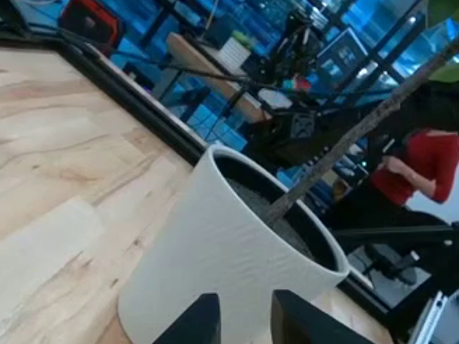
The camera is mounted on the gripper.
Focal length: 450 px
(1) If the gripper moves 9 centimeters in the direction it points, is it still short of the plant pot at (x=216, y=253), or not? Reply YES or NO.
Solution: YES
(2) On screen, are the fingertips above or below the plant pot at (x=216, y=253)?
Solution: below
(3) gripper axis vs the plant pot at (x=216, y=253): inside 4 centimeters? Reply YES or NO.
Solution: NO
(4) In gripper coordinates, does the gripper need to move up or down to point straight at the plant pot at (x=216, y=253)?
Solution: down
